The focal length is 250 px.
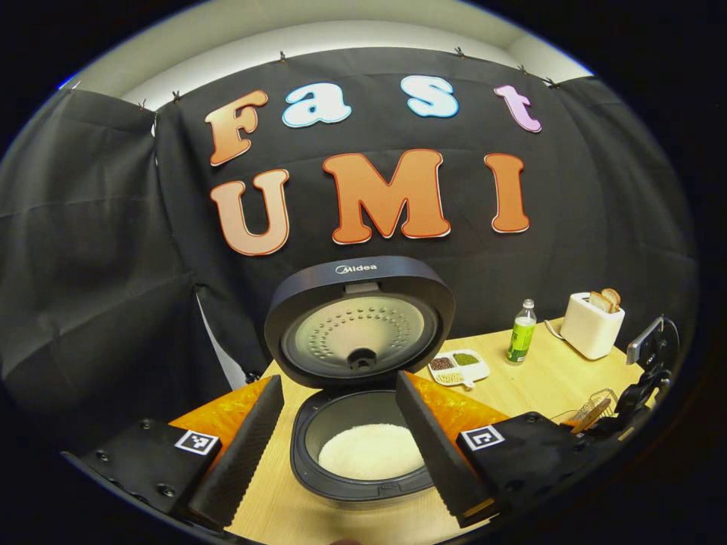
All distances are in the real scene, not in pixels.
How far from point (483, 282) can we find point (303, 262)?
0.609 meters

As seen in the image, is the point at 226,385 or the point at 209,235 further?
the point at 226,385

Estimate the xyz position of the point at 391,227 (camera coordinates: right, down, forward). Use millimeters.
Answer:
(89, -155, 725)

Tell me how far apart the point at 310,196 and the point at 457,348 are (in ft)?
2.360

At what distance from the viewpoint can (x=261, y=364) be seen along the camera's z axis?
1.054m

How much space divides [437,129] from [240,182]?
710 millimetres

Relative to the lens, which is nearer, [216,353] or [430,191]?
[430,191]

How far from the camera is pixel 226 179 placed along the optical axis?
2.414 feet

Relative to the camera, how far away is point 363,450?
0.284m

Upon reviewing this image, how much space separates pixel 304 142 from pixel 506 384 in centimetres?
99.6

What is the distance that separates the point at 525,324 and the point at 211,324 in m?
1.209

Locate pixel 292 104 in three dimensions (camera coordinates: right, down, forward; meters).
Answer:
(-0.226, -0.696, 0.646)

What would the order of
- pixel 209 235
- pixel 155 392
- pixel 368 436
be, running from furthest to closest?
pixel 209 235 → pixel 155 392 → pixel 368 436

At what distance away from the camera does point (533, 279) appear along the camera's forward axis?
2.354ft

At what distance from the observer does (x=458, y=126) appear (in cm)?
61.6

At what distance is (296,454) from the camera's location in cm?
22.5

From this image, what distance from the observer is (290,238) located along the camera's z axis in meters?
0.777

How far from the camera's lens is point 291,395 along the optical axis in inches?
21.86

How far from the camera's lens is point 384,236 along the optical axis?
2.414ft

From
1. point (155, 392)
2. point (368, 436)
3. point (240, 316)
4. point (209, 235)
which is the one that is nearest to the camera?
point (368, 436)

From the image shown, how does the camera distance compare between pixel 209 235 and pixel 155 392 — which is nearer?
pixel 155 392

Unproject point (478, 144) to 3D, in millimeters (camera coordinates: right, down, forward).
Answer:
(391, -471, 625)

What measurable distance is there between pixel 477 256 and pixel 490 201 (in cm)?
20.7
